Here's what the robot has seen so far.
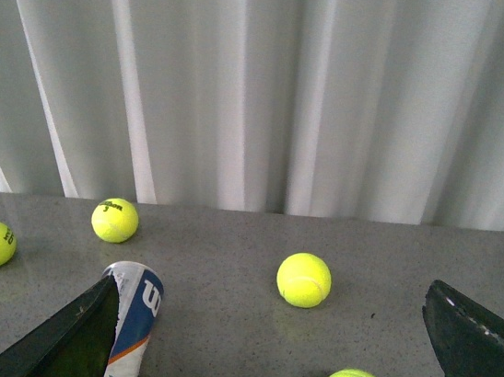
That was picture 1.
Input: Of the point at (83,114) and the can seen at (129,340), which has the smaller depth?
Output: Should be the can seen at (129,340).
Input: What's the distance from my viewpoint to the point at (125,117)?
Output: About 640 millimeters from the camera.
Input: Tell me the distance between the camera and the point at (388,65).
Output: Depth: 565 millimeters.
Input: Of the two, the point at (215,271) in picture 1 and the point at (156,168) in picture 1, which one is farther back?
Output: Looks like the point at (156,168) in picture 1.
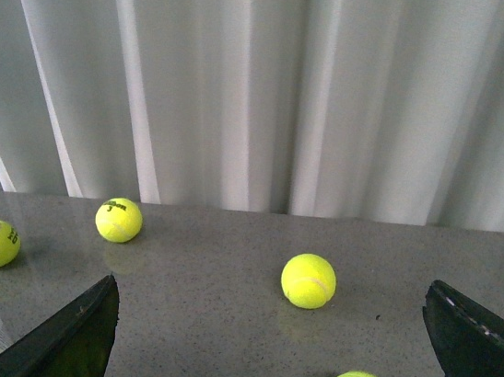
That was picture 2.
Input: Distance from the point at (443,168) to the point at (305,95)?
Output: Approximately 255 millimeters.
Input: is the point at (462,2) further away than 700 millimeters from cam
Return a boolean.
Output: False
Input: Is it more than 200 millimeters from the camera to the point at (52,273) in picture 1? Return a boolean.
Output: True
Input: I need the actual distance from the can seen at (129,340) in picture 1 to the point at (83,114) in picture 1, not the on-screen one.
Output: Around 431 millimeters.
